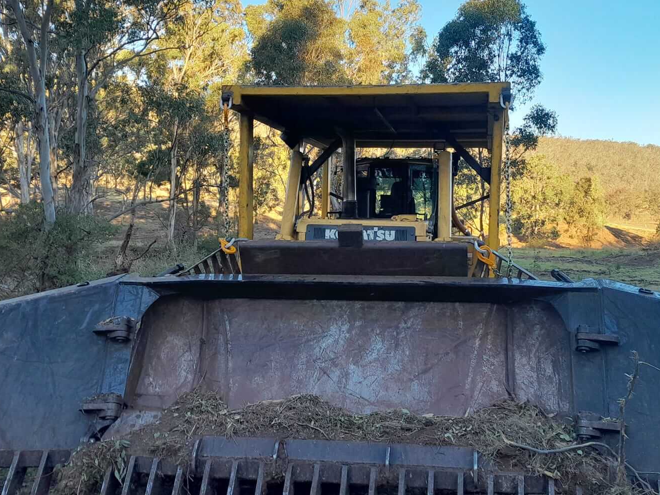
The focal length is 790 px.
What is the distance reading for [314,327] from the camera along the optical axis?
4867 millimetres

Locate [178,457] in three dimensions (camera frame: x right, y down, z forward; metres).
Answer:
(-0.78, 1.09, 4.11)

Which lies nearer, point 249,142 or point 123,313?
point 123,313

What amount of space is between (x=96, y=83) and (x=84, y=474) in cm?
2214

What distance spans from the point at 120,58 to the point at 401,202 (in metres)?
23.0

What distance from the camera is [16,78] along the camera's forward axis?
24.6 meters

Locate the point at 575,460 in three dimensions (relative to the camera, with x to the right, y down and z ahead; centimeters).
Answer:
(121, 105, 383)

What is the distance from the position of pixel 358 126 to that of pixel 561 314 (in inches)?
102

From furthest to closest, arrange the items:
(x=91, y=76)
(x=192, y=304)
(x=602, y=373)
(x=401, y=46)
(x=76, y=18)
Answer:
(x=401, y=46) → (x=91, y=76) → (x=76, y=18) → (x=192, y=304) → (x=602, y=373)

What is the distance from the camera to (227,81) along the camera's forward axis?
3176 centimetres

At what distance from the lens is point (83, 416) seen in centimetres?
437

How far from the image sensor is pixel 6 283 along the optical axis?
15631 millimetres

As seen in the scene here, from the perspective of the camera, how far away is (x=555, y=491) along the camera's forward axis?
12.3 feet

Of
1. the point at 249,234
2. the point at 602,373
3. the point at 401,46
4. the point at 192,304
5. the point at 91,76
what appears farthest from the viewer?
the point at 401,46

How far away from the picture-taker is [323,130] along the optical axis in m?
6.37

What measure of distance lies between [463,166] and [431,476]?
151 inches

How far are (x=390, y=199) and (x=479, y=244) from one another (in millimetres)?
1496

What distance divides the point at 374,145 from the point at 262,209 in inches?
1243

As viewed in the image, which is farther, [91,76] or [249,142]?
[91,76]

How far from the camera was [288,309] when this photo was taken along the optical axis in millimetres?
4924

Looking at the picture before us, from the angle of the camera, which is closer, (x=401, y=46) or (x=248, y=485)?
(x=248, y=485)

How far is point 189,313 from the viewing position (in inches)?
196

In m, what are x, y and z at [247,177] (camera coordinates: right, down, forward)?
(-0.60, -0.51, 5.76)
